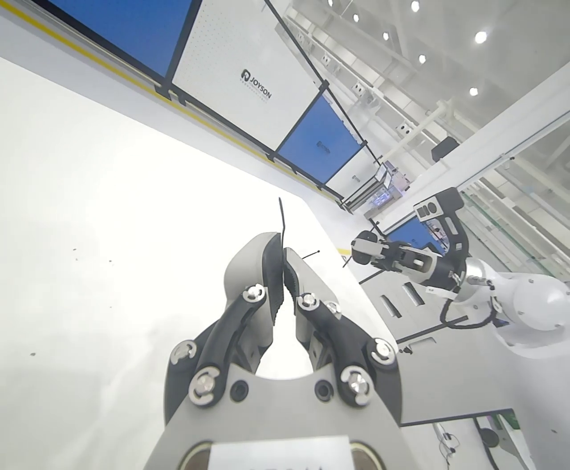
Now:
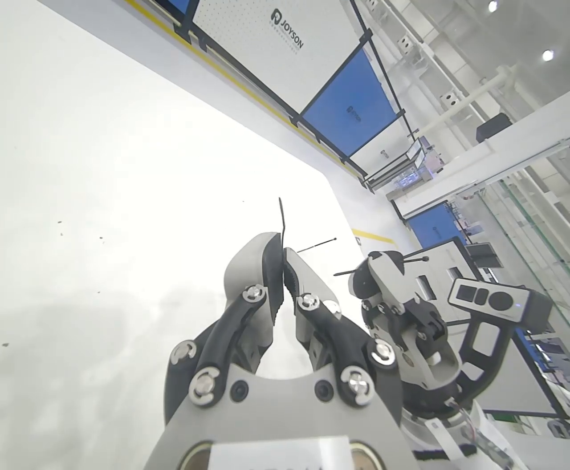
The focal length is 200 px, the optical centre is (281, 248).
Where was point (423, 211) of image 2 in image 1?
[400, 225]
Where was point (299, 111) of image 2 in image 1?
[274, 149]
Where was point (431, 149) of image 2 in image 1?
[396, 171]
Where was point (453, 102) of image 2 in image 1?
[407, 131]
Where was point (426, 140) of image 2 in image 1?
[390, 164]
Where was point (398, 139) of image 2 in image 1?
[365, 165]
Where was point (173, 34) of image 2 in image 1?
[154, 93]
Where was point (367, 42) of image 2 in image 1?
[325, 90]
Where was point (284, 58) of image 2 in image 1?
[256, 107]
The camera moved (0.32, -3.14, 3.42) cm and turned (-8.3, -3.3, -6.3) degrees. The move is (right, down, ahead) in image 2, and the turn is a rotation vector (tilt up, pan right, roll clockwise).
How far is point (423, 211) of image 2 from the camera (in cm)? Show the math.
Same point in image 1: (400, 225)
Lens distortion: small
With the camera's turn undone = (400, 225) rotated by (8.3, 3.3, 6.3) degrees = (423, 208)
Disparity in y = 208 − 211 = -3 px, too small to triangulate
Depth ≈ 346.8 cm
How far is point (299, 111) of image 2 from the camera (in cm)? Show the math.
Same point in image 1: (274, 149)
Lens distortion: small
With the camera's turn undone = (274, 149) rotated by (8.3, 3.3, 6.3) degrees = (299, 110)
Disparity in y = 110 − 111 = -1 px, too small to triangulate
Depth ≈ 232.5 cm
